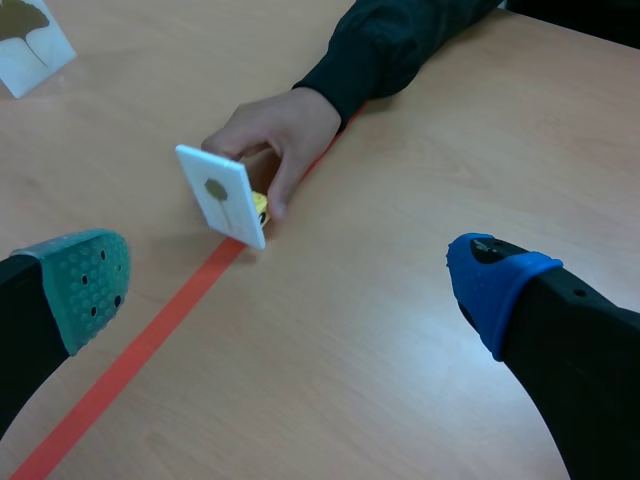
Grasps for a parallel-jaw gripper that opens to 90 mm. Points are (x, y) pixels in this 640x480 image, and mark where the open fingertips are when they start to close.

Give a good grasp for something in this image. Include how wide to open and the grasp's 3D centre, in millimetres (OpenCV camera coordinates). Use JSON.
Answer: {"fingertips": [[171, 175], [265, 203]], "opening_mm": 78, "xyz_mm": [-80, -36, 288]}

